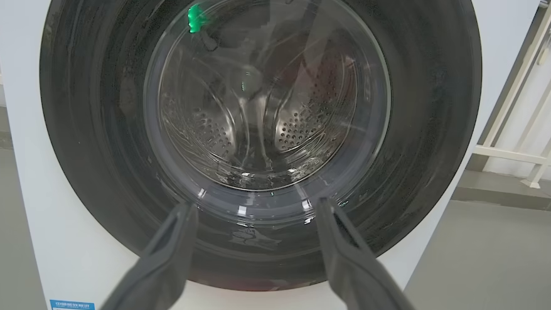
Using depth, how far is the point at (251, 293) from the point at (118, 255)? (Unit: inches)
Approximately 8.1 in

How much is the distance from the point at (120, 138) to the point at (253, 217)? (Unit: inches)
Approximately 7.7 in

Estimate, in the real 3D scene, the distance from the point at (32, 4) to the point at (514, 303). (Unit: inches)
Approximately 45.5 in

how far away is the point at (253, 217) from the camera in this shot
(Unit: inches)
Approximately 16.6 in

For this photo, is the point at (251, 293) or the point at (514, 303) closer to the camera?
The point at (251, 293)

How far is the point at (294, 59) from me, looking through this camera? (Unit: inches)
Approximately 14.3 in

How far into the scene is the point at (32, 4), counting from the camera? (Unit: inches)
Approximately 10.9 in

